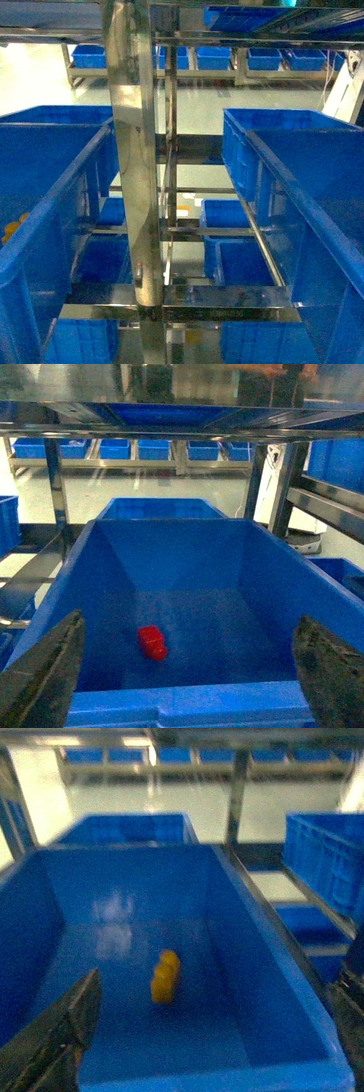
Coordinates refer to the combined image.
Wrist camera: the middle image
The blue crate at (338, 615) is located 32 centimeters from the end effector's fingertips.
The distance separating the red block at (152, 642) from the fingertips is 40 centimeters.
